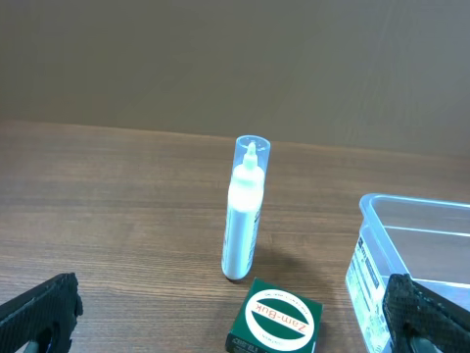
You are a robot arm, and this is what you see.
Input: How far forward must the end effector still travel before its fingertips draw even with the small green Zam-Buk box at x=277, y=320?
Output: 0.109 metres
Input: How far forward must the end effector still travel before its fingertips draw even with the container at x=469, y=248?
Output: 0.179 metres
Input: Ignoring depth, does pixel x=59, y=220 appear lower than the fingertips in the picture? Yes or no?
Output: No
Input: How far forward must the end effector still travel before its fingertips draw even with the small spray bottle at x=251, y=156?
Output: 0.181 metres
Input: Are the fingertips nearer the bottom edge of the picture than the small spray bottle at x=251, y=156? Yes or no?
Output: Yes
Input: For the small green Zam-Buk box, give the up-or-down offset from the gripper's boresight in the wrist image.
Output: Down 0.144 metres
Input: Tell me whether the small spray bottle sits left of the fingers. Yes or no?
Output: No
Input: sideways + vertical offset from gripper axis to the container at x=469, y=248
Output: Right 0.234 metres and down 0.128 metres
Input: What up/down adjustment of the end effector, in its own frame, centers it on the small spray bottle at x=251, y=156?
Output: Down 0.031 metres
